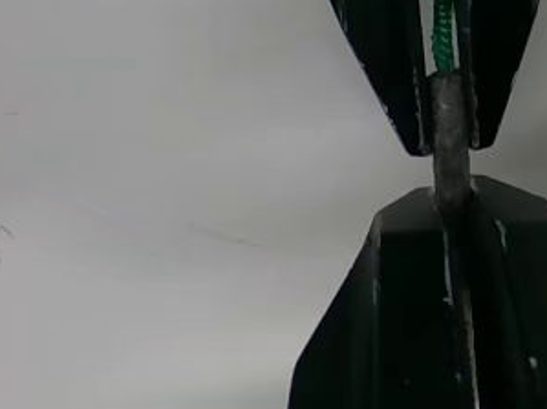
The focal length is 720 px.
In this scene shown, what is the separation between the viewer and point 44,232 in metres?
0.157

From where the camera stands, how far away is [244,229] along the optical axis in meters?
0.146

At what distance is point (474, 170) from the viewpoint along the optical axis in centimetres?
12.7

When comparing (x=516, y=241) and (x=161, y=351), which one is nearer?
(x=516, y=241)

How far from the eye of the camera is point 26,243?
0.158 m

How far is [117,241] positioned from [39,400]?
0.117 ft

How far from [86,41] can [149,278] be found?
52 mm

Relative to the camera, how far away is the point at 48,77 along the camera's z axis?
0.519 ft

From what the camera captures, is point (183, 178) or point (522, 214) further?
point (183, 178)

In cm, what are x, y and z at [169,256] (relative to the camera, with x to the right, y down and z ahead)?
(-2.0, 1.0, 15.0)

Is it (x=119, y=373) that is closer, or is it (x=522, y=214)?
(x=522, y=214)

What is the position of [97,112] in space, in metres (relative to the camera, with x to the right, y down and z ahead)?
(-0.036, -0.019, 0.155)

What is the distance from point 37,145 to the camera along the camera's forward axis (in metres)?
0.158

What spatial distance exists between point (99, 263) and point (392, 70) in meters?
0.091

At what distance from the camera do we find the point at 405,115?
0.281 ft

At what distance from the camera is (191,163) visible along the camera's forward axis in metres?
0.149

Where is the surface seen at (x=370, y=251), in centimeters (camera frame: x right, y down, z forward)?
(1.0, 0.5, 7.6)

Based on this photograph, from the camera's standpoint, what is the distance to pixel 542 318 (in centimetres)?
6.4

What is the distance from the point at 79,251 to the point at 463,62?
0.325 ft
